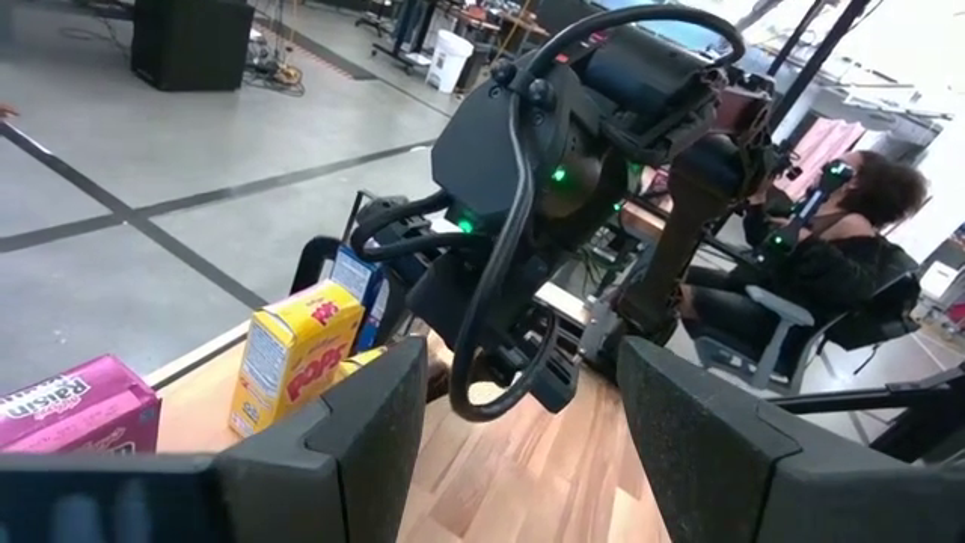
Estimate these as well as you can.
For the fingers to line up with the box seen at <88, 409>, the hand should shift 20 centimetres to the left.
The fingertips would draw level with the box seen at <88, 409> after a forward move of 10 centimetres.
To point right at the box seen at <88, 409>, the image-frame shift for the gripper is down.
